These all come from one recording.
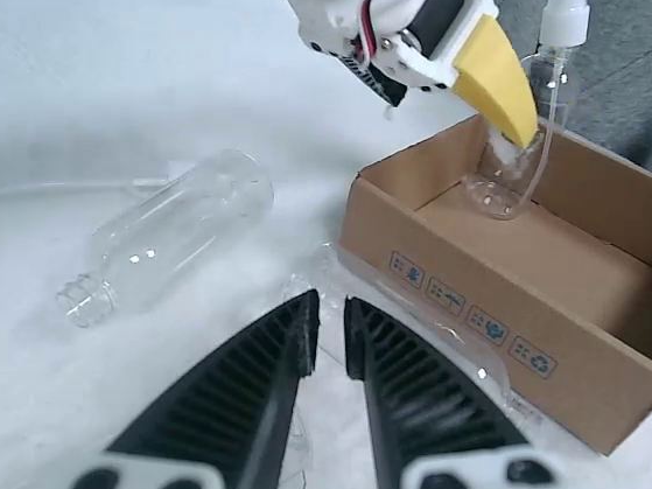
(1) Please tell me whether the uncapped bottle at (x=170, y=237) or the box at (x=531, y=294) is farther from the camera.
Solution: The uncapped bottle
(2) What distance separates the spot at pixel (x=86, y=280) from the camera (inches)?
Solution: 9.9 inches
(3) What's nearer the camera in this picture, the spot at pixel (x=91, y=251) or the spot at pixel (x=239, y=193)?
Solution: The spot at pixel (x=91, y=251)
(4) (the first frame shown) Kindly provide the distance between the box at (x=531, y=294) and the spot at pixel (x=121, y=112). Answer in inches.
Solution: 11.6 inches
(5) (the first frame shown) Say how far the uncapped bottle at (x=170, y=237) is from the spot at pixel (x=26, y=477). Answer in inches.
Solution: 5.1 inches
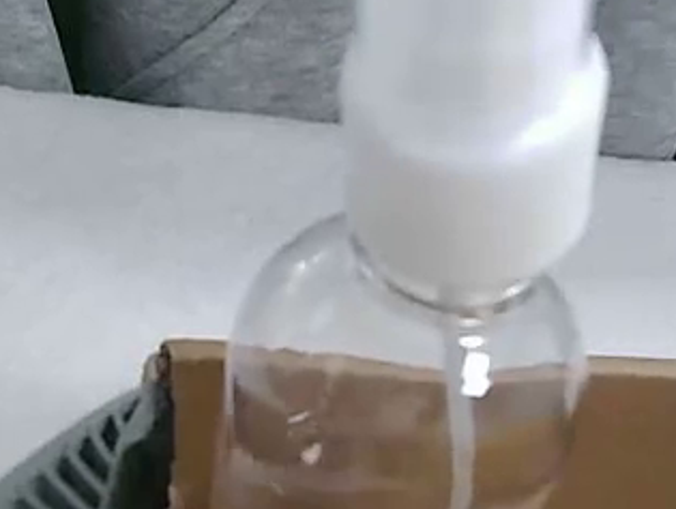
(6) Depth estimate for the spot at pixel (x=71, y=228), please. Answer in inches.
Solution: 9.2 inches
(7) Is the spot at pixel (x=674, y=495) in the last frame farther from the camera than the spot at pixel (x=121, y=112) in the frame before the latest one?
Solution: No
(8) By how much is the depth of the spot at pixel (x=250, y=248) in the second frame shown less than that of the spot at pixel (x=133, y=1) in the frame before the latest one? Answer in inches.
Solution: 10.7 inches
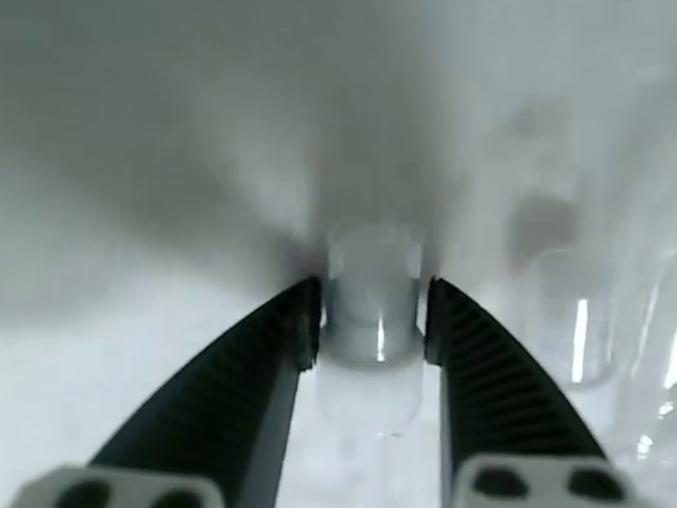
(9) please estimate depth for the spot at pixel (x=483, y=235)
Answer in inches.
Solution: 5.5 inches
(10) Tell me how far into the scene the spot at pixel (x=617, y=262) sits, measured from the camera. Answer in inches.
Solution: 5.7 inches
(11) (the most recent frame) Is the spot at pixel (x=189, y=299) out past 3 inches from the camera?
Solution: Yes
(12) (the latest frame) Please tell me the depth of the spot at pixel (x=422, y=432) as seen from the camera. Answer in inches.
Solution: 7.0 inches
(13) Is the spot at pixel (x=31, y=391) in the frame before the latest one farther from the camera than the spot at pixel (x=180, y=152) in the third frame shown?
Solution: Yes
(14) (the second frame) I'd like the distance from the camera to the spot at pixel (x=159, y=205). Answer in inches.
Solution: 9.6 inches
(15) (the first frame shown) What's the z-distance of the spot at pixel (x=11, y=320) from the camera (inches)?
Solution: 9.1 inches
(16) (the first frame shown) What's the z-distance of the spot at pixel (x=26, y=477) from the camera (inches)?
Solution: 7.3 inches
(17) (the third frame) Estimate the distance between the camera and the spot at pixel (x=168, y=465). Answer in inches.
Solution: 3.4 inches
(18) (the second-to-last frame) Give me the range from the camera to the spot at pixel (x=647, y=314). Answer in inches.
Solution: 9.7 inches
